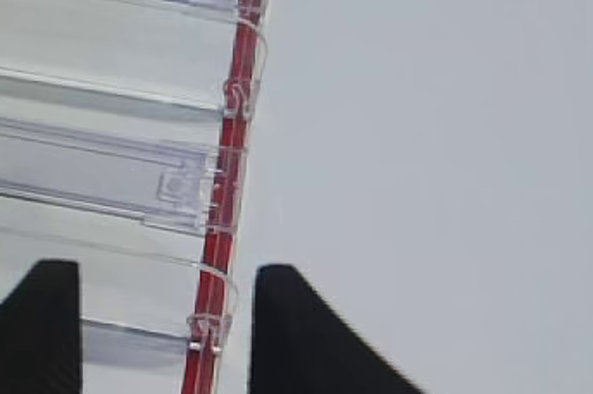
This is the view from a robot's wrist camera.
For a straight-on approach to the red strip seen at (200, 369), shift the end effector 1.0 centimetres right and 11.6 centimetres down.
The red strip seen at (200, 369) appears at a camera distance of 29.3 centimetres.
